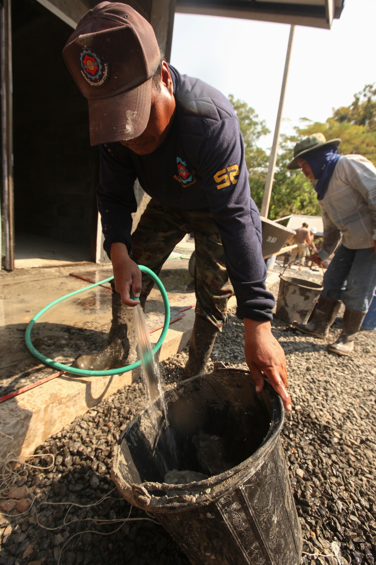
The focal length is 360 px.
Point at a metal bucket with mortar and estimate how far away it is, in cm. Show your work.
Pixel: (296, 299)
Edge pixels: (287, 323), (304, 278)
Size in pixels = sqrt((304 - 287)^2 + (323 - 278)^2) = 48 px
Real size: about 31.1 cm
Distance from the camera = focal length * real size / size in pixels = 360 * 31.1 / 48 = 233.2 cm
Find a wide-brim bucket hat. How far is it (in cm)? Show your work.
Pixel: (310, 147)
Edge pixels: (287, 165), (337, 138)
Size in pixels = sqrt((337 - 287)^2 + (165 - 138)^2) = 57 px
Real size: about 32.1 cm
Distance from the camera = focal length * real size / size in pixels = 360 * 32.1 / 57 = 202.7 cm
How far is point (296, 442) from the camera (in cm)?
123.4
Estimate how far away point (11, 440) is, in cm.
100.4
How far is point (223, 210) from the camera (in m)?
0.925
